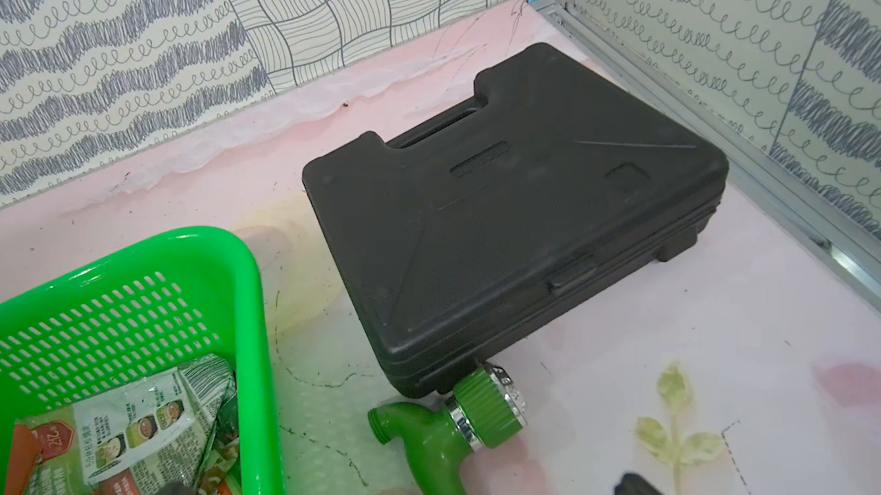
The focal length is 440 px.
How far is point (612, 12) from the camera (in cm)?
52.2
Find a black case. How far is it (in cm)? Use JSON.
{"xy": [510, 218], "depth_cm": 26.4}
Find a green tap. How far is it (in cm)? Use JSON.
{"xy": [454, 478], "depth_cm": 23.0}
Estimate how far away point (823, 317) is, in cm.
25.0
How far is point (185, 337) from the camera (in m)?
0.323
